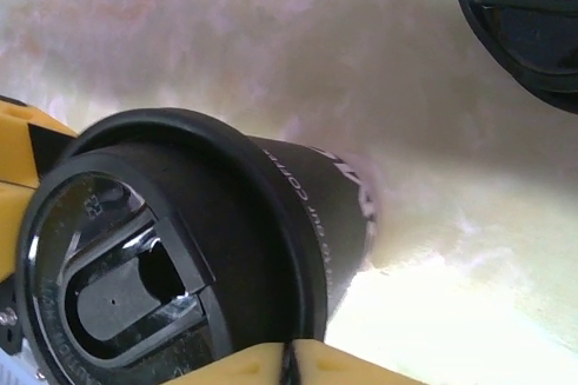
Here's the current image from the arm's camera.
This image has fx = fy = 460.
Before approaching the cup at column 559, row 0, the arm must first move 3 inches to the right and 3 inches up.
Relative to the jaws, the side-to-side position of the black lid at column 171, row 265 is 1 inch to the left.
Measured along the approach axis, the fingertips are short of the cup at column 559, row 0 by 2 inches.
